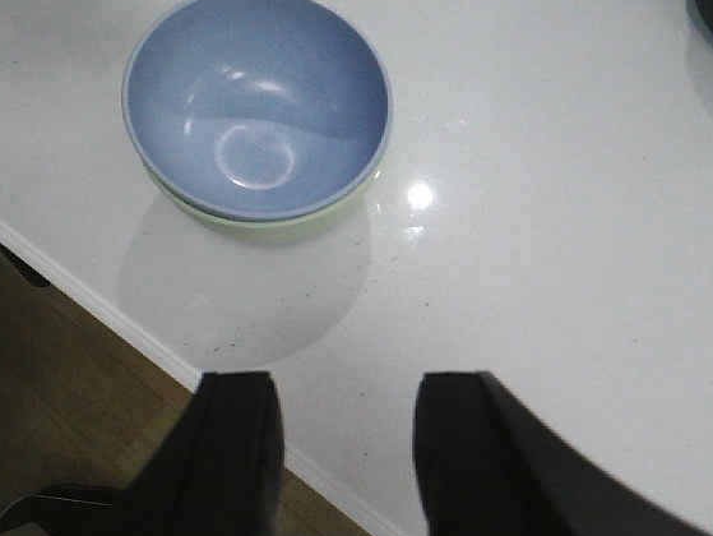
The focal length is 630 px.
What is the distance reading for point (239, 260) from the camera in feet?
1.165

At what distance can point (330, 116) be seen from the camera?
1.209 feet

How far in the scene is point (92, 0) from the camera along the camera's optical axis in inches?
17.41

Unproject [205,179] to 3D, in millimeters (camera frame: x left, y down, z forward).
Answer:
(84, -50, 347)

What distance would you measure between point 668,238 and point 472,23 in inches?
7.77

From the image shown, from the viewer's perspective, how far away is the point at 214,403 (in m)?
0.099

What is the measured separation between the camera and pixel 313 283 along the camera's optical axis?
35.1 centimetres

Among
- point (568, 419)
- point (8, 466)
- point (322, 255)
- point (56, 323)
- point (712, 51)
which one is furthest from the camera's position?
point (56, 323)

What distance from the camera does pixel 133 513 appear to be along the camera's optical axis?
79mm

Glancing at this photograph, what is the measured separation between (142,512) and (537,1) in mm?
466

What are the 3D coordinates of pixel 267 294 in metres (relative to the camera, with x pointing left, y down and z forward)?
(0.050, 0.015, 0.347)

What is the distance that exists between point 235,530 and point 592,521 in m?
0.042

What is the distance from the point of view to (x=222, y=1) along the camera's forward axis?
0.331 metres

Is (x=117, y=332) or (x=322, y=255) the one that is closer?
(x=117, y=332)

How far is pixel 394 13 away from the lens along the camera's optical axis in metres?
0.447

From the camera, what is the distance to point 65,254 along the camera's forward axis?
0.353m

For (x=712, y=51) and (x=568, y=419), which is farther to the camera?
(x=712, y=51)

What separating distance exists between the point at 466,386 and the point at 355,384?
224 mm

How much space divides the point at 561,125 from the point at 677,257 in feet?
0.350

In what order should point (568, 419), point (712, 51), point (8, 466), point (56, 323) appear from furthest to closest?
point (56, 323)
point (8, 466)
point (712, 51)
point (568, 419)

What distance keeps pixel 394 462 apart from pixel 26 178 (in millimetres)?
272

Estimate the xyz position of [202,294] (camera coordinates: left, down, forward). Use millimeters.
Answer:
(85, 14, 345)

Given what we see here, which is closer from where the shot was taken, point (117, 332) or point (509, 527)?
point (509, 527)
